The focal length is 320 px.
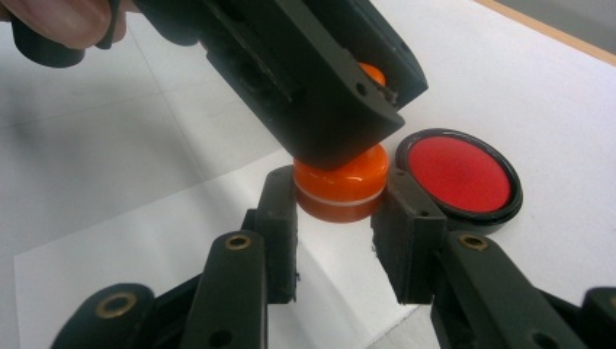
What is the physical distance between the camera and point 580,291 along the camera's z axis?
0.474 feet

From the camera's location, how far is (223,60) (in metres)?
0.066

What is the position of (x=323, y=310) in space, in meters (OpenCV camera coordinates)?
(0.007, 0.055, 0.128)

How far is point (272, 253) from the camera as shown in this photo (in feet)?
0.237

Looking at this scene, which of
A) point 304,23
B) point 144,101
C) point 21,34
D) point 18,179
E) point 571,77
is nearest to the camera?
point 304,23

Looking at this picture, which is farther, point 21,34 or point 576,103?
point 576,103

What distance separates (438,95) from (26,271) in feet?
0.863

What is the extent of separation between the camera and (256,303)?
0.052 metres

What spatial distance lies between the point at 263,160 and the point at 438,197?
3.75 inches

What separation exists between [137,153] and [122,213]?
1.58 inches

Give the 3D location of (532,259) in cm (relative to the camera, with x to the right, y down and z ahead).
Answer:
(11.1, 4.1, 15.3)

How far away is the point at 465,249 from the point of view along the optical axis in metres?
0.066

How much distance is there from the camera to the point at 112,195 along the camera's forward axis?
15.6cm

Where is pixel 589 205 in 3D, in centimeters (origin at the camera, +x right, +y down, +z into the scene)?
(16.3, 1.8, 18.0)

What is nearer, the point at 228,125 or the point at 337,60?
the point at 337,60

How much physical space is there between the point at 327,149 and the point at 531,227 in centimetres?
15.9

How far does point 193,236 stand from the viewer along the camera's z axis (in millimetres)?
145

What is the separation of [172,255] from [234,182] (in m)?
0.048

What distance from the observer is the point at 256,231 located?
0.072 m

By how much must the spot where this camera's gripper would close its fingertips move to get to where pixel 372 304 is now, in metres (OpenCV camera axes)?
(0.019, 0.046, 0.019)

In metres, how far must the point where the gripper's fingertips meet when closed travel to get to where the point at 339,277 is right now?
0.045

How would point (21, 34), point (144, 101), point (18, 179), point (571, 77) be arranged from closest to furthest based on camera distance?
1. point (21, 34)
2. point (18, 179)
3. point (144, 101)
4. point (571, 77)

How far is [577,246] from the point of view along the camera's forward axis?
16.1 centimetres

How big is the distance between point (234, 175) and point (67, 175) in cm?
8.5

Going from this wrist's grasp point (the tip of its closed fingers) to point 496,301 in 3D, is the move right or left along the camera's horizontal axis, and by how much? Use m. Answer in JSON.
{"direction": "right", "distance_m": 0.022}

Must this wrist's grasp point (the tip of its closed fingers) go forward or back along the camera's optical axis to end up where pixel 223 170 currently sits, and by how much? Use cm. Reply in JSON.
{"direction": "forward", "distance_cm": 6.0}

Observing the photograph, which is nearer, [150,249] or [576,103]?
[150,249]
